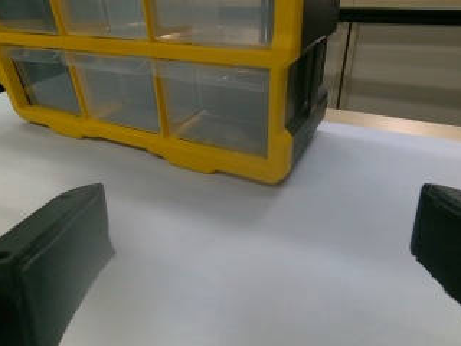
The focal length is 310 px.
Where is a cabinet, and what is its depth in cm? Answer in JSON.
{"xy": [157, 80], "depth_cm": 29.8}
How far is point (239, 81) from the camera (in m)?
0.248
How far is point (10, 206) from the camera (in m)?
0.275
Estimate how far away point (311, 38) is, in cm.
25.0
